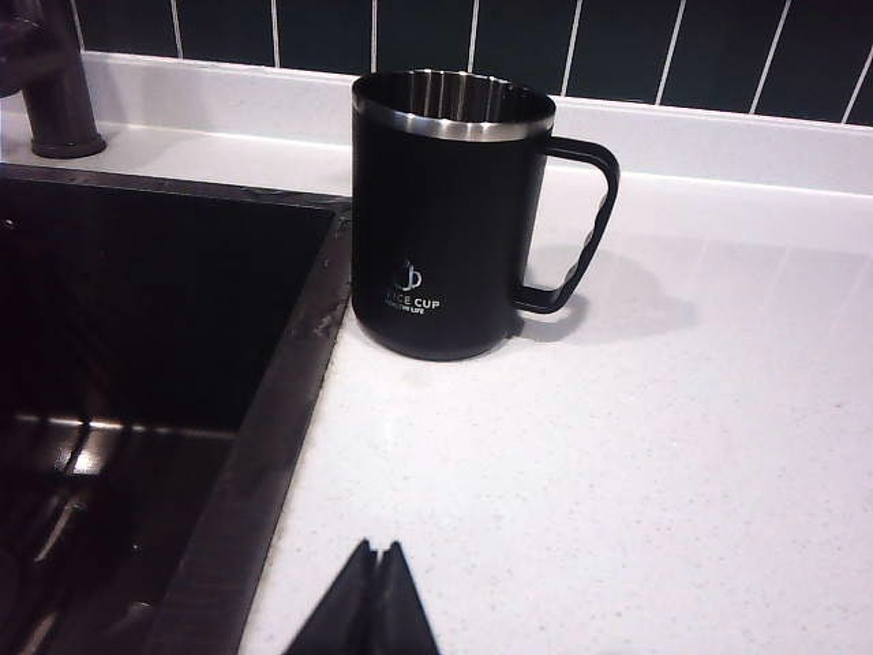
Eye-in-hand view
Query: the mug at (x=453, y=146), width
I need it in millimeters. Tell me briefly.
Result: In reality, the mug at (x=453, y=146) is 108 mm wide.
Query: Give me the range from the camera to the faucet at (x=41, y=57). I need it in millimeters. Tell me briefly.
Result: The estimated depth of the faucet at (x=41, y=57) from the camera is 402 mm.
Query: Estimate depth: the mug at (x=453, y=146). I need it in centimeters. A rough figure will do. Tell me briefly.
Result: The camera sees the mug at (x=453, y=146) at a depth of 23 cm.
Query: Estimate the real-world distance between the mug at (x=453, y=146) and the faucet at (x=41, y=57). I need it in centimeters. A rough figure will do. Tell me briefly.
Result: As the crow flies, the mug at (x=453, y=146) to the faucet at (x=41, y=57) is 33 cm.
